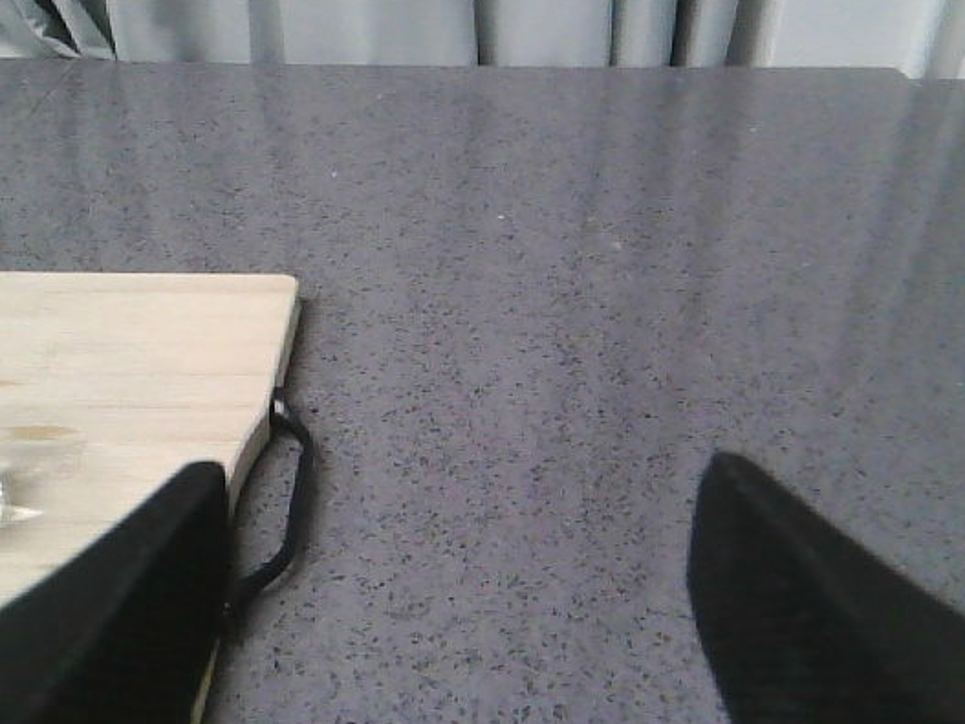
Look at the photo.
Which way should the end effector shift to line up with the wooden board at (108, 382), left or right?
Left.
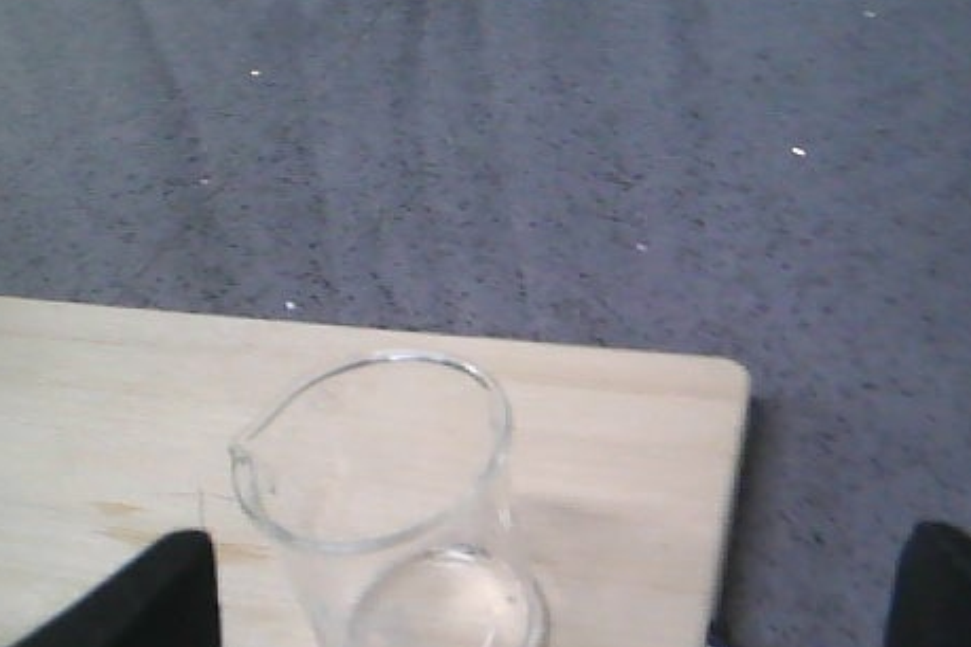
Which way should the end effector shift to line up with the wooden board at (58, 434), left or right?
Left.
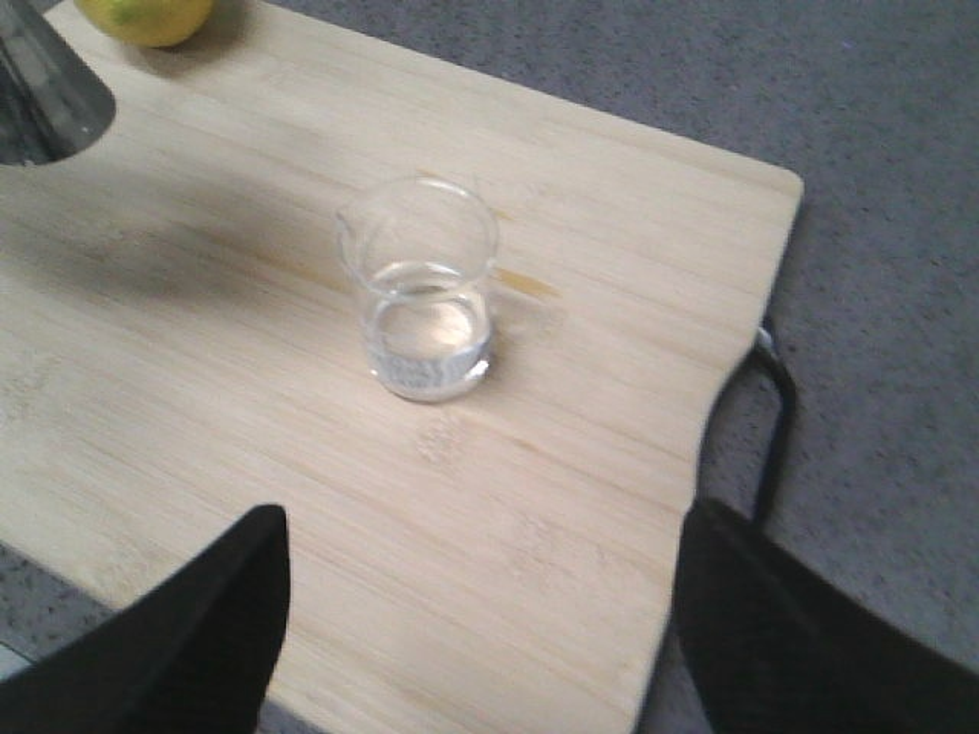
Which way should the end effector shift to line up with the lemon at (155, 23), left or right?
Left.
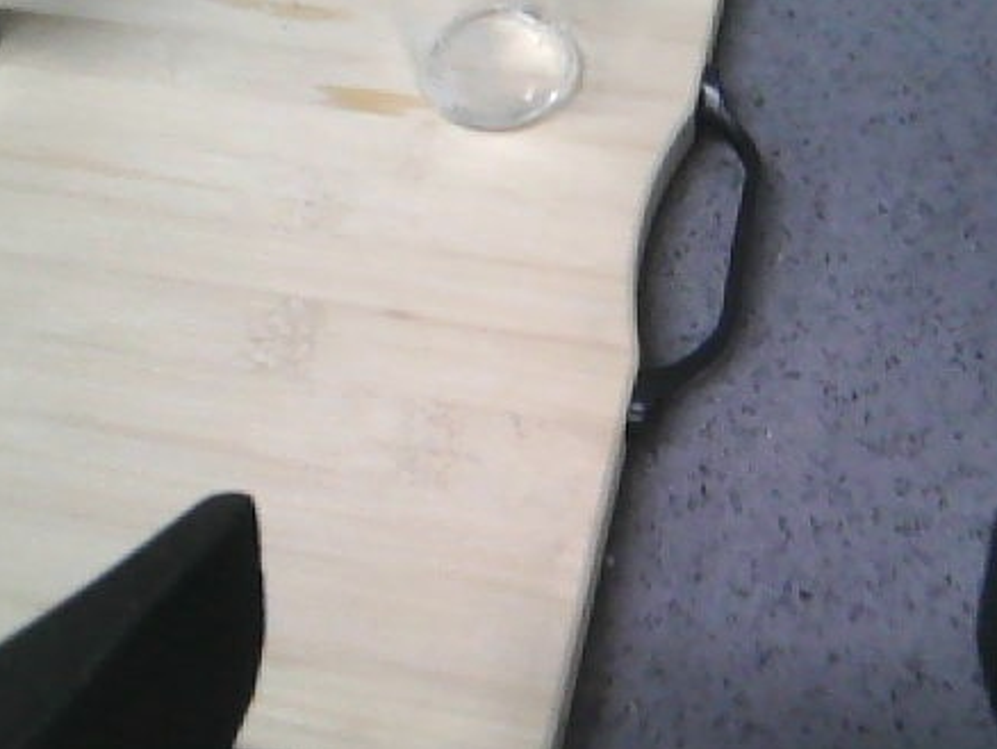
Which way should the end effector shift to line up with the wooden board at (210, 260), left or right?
Left.
